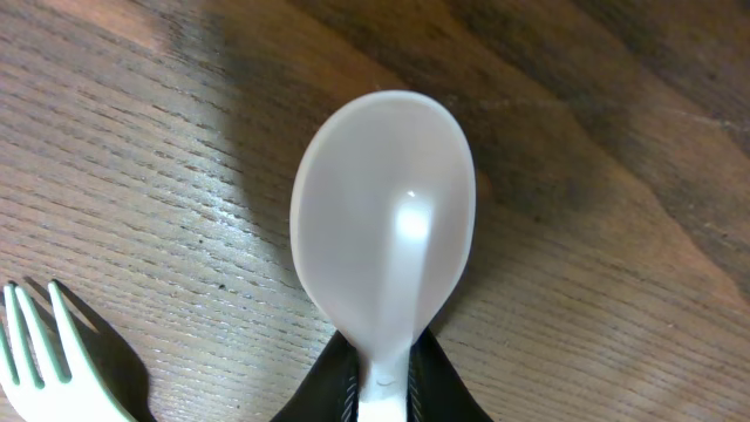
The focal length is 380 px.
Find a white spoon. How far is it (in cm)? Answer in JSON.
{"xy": [383, 195], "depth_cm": 7.0}
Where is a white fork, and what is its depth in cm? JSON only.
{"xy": [50, 397], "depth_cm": 9.2}
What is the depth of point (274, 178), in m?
0.072
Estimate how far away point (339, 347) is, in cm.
7.9
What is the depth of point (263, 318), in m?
0.093
